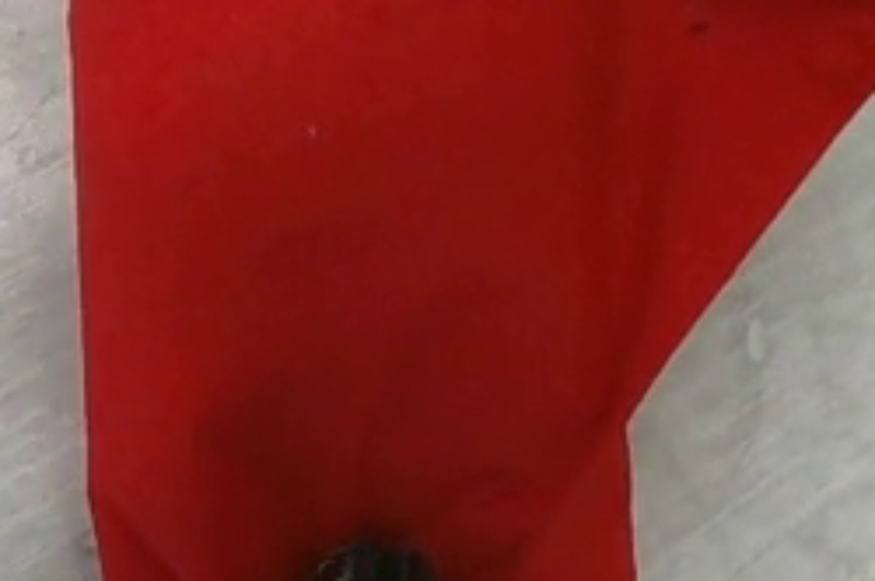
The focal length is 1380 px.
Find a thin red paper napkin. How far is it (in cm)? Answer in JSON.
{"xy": [435, 141], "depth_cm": 14.1}
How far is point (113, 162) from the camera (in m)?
0.138
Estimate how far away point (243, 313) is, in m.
0.141
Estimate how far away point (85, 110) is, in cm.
13.7
